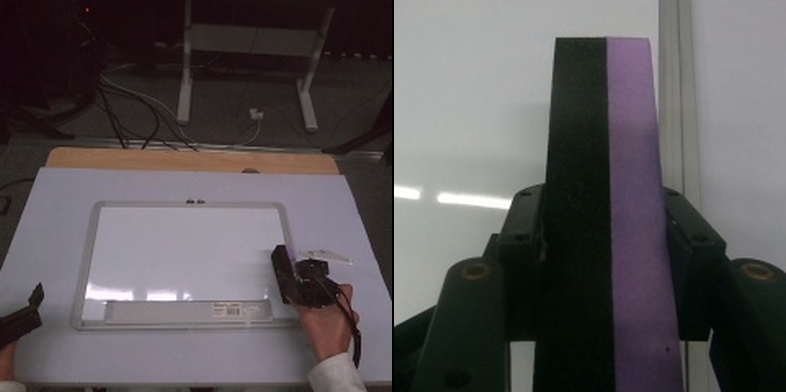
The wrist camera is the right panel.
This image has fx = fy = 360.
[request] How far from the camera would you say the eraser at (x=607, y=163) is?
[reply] 3.4 inches
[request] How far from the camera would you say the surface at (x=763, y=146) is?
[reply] 6.9 inches
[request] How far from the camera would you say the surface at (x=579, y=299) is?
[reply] 2.9 inches
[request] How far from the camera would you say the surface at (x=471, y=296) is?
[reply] 2.4 inches
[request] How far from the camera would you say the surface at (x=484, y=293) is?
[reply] 2.5 inches
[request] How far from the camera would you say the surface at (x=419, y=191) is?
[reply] 6.3 inches
